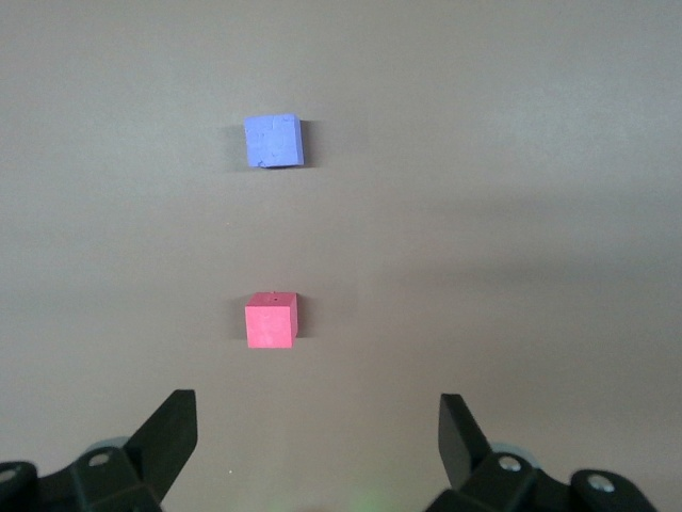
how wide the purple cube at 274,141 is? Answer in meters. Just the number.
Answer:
0.068
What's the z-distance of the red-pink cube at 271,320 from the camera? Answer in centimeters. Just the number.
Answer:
54.6
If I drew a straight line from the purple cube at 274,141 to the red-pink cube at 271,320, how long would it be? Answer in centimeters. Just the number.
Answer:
22.8
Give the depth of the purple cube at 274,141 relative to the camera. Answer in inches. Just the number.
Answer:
19.5
